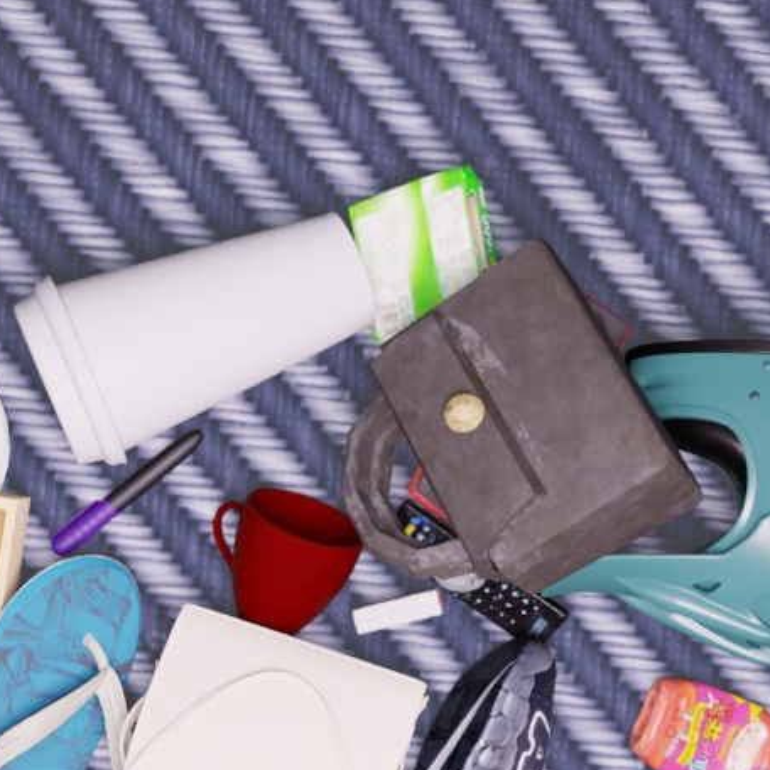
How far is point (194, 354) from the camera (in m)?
0.979
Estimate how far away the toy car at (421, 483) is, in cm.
107.9
